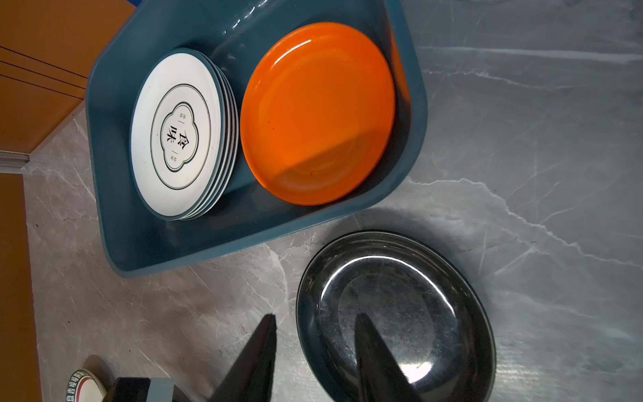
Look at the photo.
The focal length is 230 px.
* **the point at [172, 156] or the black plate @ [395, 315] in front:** the black plate @ [395, 315]
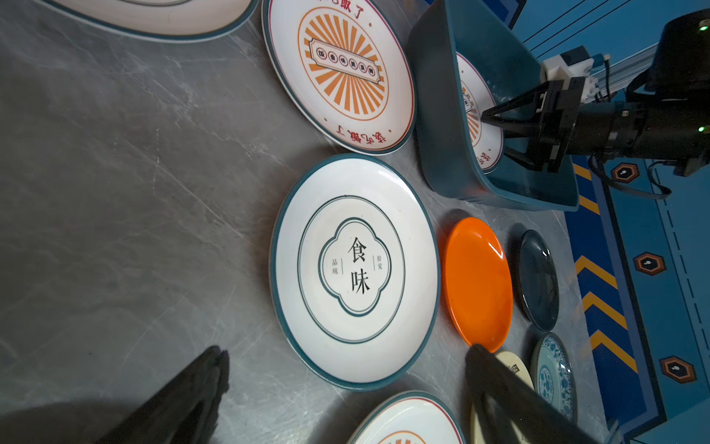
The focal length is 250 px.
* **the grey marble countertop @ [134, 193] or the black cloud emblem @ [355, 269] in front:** the grey marble countertop
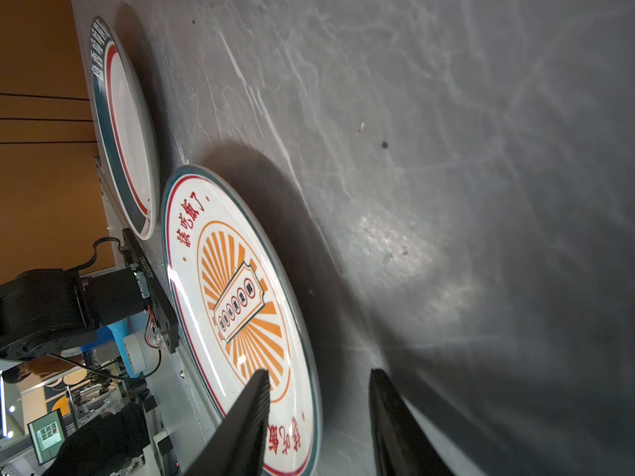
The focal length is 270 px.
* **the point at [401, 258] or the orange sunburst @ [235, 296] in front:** the point at [401, 258]
